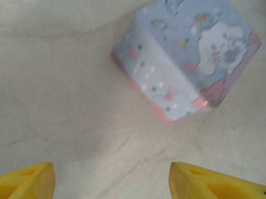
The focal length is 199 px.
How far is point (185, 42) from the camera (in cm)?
21.4
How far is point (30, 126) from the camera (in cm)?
19.6
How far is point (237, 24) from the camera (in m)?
0.270
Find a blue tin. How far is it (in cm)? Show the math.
Pixel: (184, 57)
Edge pixels: (150, 4), (226, 95)
Span in the image = √((226 − 150)² + (95 − 4)²) = 119 px
Real span ≈ 12.7 cm
Distance from the camera = focal length × real span ÷ span in the image = 199 × 12.7 ÷ 119 = 21.2 cm
